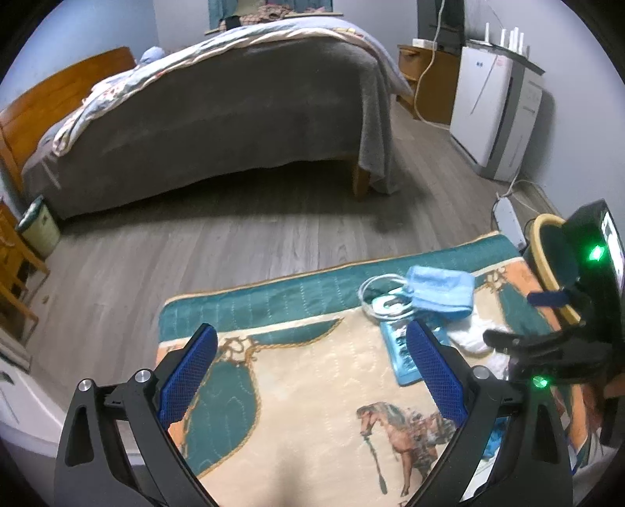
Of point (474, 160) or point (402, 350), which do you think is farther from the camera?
point (474, 160)

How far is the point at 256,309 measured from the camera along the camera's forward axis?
0.245 m

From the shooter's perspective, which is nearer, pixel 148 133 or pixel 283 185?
pixel 148 133

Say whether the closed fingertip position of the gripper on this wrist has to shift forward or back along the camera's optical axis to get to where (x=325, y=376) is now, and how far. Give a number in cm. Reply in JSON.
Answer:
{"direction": "forward", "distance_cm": 7.9}

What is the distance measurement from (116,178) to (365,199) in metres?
0.903

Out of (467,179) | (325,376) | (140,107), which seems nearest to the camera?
(325,376)

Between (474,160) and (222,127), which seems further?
(474,160)

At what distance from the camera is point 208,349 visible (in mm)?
98

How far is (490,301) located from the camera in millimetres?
234

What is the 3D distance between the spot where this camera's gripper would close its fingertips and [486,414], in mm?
100

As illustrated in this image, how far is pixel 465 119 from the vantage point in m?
0.829

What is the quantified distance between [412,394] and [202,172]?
0.740 metres

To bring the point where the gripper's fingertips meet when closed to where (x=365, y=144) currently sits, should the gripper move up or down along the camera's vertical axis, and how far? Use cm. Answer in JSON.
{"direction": "up", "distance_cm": 29.9}

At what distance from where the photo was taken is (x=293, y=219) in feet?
2.231

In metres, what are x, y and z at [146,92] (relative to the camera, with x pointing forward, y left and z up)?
(0.444, 0.483, 0.482)

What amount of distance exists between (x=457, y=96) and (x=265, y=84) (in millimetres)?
980

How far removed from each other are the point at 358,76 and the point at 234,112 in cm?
31.7

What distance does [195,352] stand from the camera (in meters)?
0.086

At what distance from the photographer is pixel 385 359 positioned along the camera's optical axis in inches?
8.44

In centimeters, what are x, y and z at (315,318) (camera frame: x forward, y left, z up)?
(23.9, -0.2, -6.1)

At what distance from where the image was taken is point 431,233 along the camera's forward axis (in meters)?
0.626

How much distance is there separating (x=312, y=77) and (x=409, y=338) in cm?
57.4

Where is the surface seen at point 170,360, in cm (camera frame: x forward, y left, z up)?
(7.6, 5.6, -4.1)

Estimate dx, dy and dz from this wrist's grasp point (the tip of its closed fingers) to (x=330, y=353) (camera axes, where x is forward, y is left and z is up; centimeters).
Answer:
(9.1, -1.7, -5.9)

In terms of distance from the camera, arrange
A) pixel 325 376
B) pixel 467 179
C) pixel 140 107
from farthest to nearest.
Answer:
pixel 467 179 → pixel 140 107 → pixel 325 376

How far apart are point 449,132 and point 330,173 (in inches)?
36.13

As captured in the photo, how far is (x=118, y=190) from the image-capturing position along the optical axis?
68.4 centimetres
